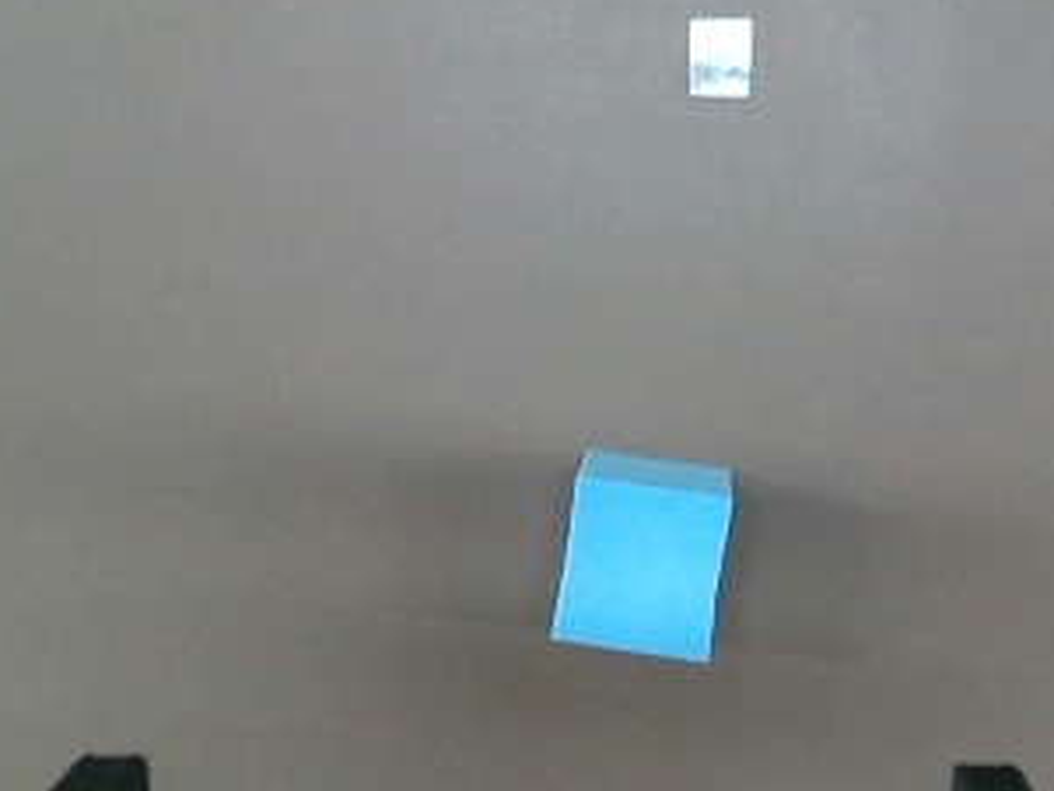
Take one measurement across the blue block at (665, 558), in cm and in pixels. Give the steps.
Real size: about 5.6 cm
Edge pixels: (569, 544), (721, 566)
Apparent size = sqrt((721 - 569)^2 + (566 - 544)^2) = 154 px
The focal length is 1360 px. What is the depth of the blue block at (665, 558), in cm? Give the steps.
Distance from the camera = focal length * real size / apparent size = 1360 * 5.6 / 154 = 49.5 cm
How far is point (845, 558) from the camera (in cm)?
54.7
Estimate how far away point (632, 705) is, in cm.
55.2
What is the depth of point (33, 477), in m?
0.552
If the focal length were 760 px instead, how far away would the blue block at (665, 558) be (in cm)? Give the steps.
Distance from the camera = focal length * real size / apparent size = 760 * 5.6 / 154 = 27.6 cm
